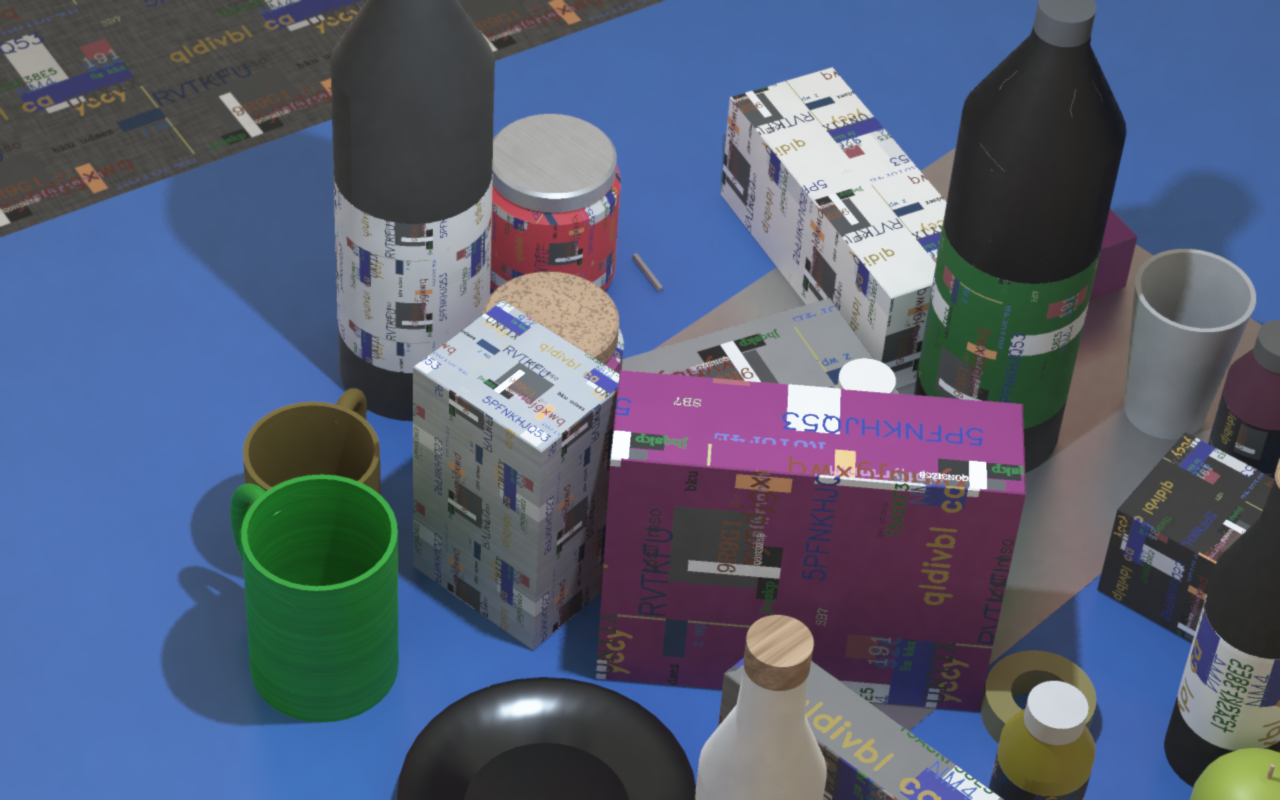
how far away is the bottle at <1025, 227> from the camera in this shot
1.55 m

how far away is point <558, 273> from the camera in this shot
1.63 m

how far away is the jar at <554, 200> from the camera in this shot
1.70 m

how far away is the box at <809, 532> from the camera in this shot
1.48 m

